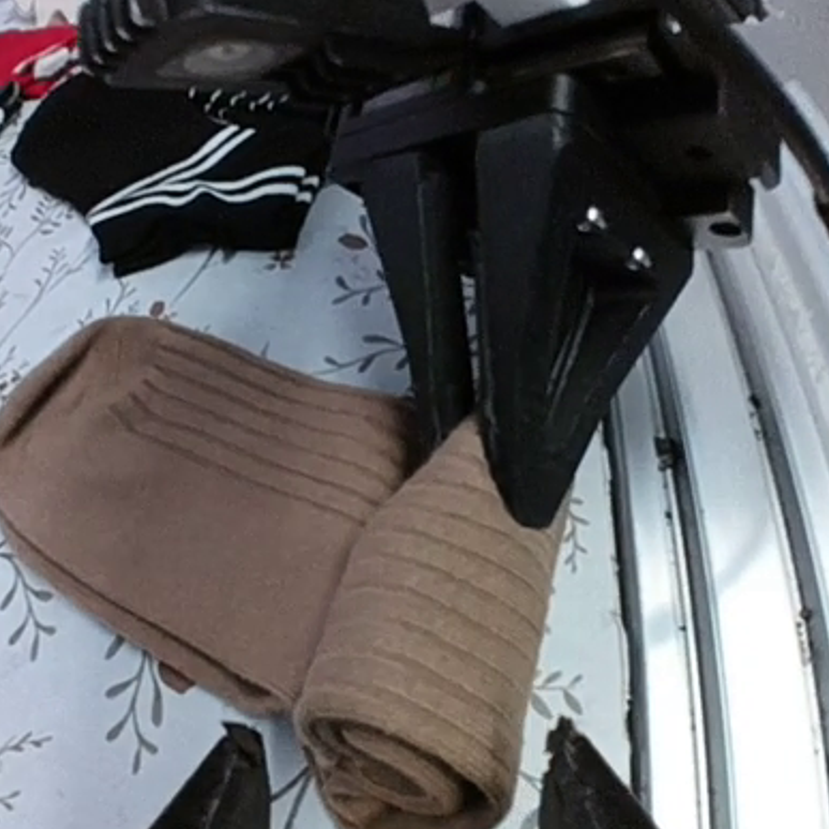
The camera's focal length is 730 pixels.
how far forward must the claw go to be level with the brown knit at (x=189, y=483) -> Estimated 3.3 inches.
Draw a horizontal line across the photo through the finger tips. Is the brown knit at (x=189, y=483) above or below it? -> In the photo, the brown knit at (x=189, y=483) is above the finger tips.
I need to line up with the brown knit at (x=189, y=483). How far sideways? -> 2.1 inches left, approximately.
